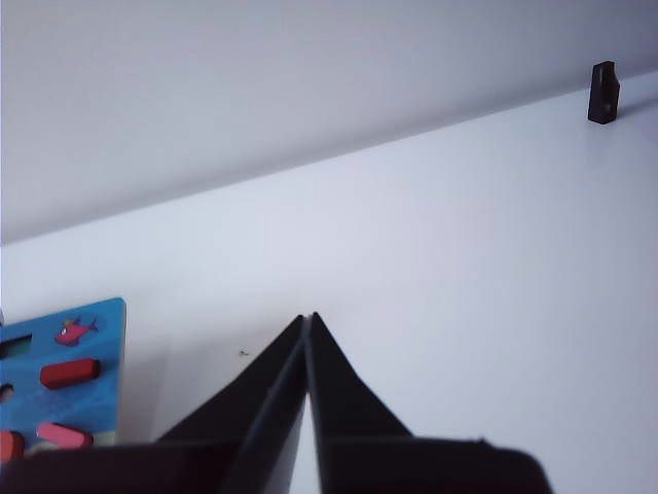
Q: How far from the camera would you say pixel [137, 279] is?
A: around 49.8 cm
Q: Tell me how far into the scene pixel [506, 307] sits, measured from the camera.
A: around 35.8 cm
Q: depth of pixel [20, 31]
A: around 49.9 cm
Q: How far into the scene is pixel [423, 110], counting from the camera?
A: around 63.8 cm
Q: How far does pixel [137, 279] sit from pixel [34, 181]?
A: around 22.7 cm
Q: What's the range from the camera to pixel [123, 159]?
A: around 59.8 cm
Q: Quick check: how far is pixel [20, 31] from pixel [423, 110]?
A: around 48.0 cm
Q: quick q: pixel [184, 108] under 30 cm from the cam?
A: no
